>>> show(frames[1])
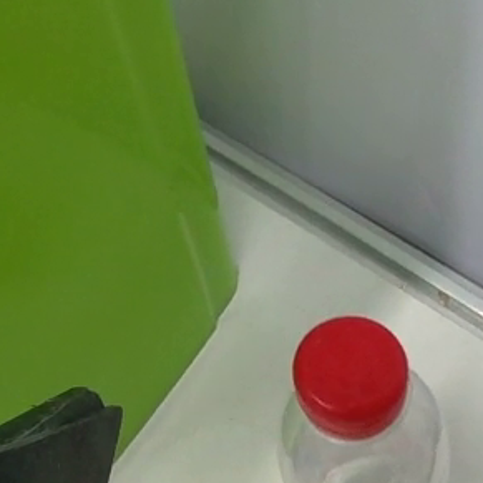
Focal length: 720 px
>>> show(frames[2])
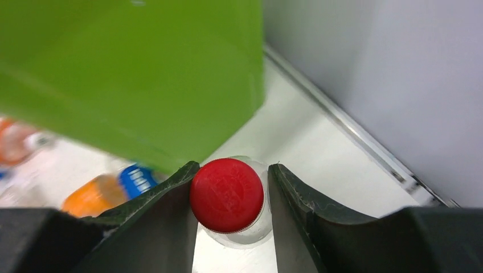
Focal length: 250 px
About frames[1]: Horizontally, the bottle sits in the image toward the right.
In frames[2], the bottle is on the left.
